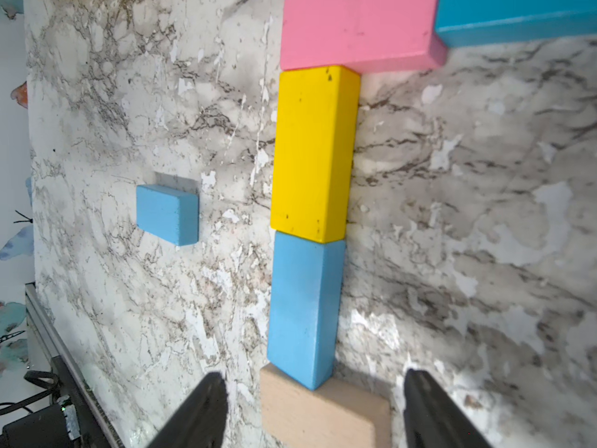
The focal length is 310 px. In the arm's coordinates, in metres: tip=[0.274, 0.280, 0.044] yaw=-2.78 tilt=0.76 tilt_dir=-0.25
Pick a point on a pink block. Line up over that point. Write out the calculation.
Pink block: at (359, 16)
Where the gripper would land: (370, 344)
Offset right in the image: about 0.004 m
Offset up in the image: about 0.111 m
Image right, in the arm's axes = (cos(yaw), sin(yaw)) = (cos(-2.78), sin(-2.78)) = (-0.935, -0.354)
Image up, in the arm's axes = (-sin(yaw), cos(yaw)) = (0.354, -0.935)
Move = offset right * image right + offset up * image up = 0.004 * (-0.935, -0.354) + 0.111 * (0.354, -0.935) = (0.036, -0.105) m
Goal = tip + move = (0.274, 0.280) + (0.036, -0.105) = (0.310, 0.175) m
Distance to move = sqrt(0.036^2 + (-0.105)^2) = 0.111 m
Lined up already (within 0.02 m)? 0.111 >= 0.02, so no
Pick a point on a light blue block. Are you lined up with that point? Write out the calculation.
Light blue block: at (307, 268)
Where the gripper would land: (370, 344)
Offset right in the image: about -0.020 m
Offset up in the image: about 0.029 m
Image right, in the arm's axes = (cos(yaw), sin(yaw)) = (cos(-2.78), sin(-2.78)) = (-0.935, -0.354)
Image up, in the arm's axes = (-sin(yaw), cos(yaw)) = (0.354, -0.935)
Move = offset right * image right + offset up * image up = -0.020 * (-0.935, -0.354) + 0.029 * (0.354, -0.935) = (0.029, -0.020) m
Goal = tip + move = (0.274, 0.280) + (0.029, -0.020) = (0.303, 0.260) m
Distance to move = sqrt(0.029^2 + (-0.020)^2) = 0.035 m
Lined up (within 0.02 m)? 0.035 >= 0.02, so no
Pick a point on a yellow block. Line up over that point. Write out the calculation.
Yellow block: at (319, 92)
Where the gripper would land: (370, 344)
Offset right in the image: about -0.012 m
Offset up in the image: about 0.091 m
Image right, in the arm's axes = (cos(yaw), sin(yaw)) = (cos(-2.78), sin(-2.78)) = (-0.935, -0.354)
Image up, in the arm's axes = (-sin(yaw), cos(yaw)) = (0.354, -0.935)
Move = offset right * image right + offset up * image up = -0.012 * (-0.935, -0.354) + 0.091 * (0.354, -0.935) = (0.043, -0.081) m
Goal = tip + move = (0.274, 0.280) + (0.043, -0.081) = (0.317, 0.199) m
Distance to move = sqrt(0.043^2 + (-0.081)^2) = 0.092 m
Lined up already (within 0.02 m)? 0.092 >= 0.02, so no
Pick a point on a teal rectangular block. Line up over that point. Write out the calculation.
Teal rectangular block: at (167, 208)
Where the gripper would land: (370, 344)
Offset right in the image: about -0.132 m
Offset up in the image: about 0.048 m
Image right, in the arm's axes = (cos(yaw), sin(yaw)) = (cos(-2.78), sin(-2.78)) = (-0.935, -0.354)
Image up, in the arm's axes = (-sin(yaw), cos(yaw)) = (0.354, -0.935)
Move = offset right * image right + offset up * image up = -0.132 * (-0.935, -0.354) + 0.048 * (0.354, -0.935) = (0.140, 0.002) m
Goal = tip + move = (0.274, 0.280) + (0.140, 0.002) = (0.414, 0.282) m
Distance to move = sqrt(0.140^2 + 0.002^2) = 0.140 m
Lined up already (within 0.02 m)? 0.140 >= 0.02, so no
